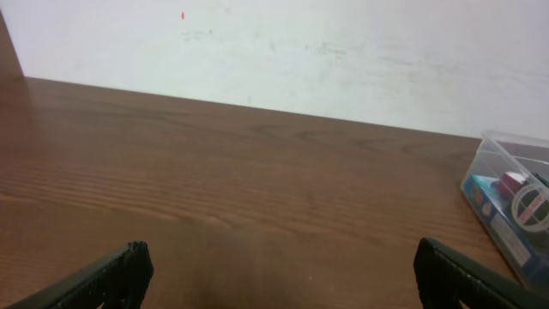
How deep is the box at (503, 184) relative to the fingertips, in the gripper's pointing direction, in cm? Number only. 23.5
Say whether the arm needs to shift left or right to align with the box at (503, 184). right
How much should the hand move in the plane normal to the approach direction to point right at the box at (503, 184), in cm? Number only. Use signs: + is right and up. 29.5, -12.0
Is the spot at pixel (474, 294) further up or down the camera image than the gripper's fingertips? down
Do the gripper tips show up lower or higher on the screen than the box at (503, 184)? lower
